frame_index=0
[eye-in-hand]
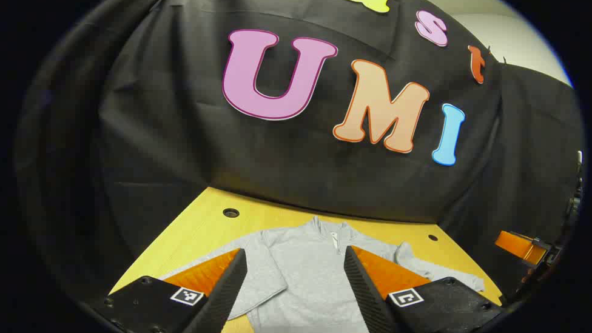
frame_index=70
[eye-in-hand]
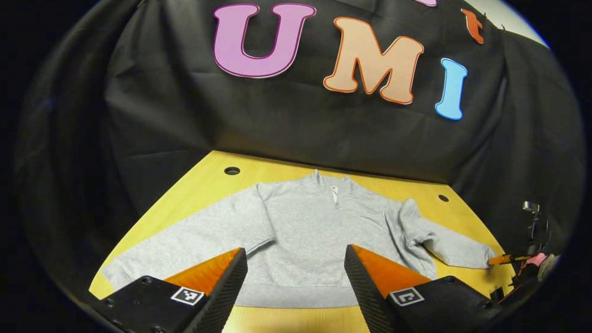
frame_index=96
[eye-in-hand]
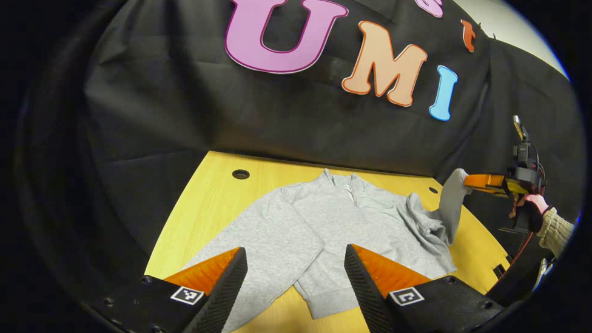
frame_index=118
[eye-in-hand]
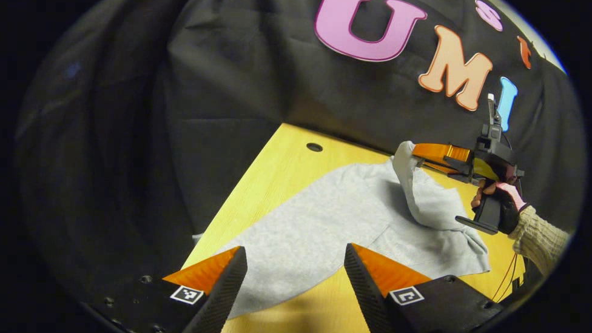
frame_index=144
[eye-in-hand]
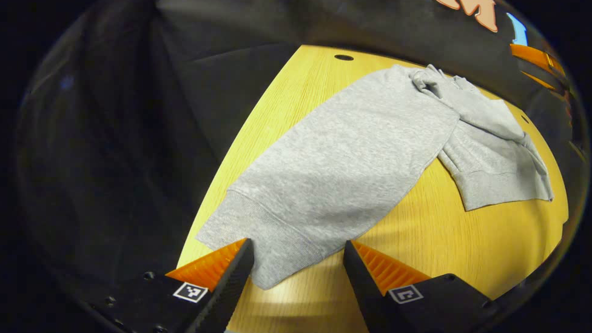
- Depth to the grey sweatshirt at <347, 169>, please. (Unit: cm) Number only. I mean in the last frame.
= 18.8
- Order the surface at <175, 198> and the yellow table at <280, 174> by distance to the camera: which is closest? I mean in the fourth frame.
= yellow table at <280, 174>
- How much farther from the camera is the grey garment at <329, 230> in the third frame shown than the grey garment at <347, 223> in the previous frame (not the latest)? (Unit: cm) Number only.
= 8.2
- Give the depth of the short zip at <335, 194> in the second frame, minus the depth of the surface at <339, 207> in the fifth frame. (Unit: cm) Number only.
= 40.5
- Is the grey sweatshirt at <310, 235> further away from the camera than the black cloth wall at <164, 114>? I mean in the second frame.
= Nope
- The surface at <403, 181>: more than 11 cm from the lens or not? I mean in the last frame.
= Yep
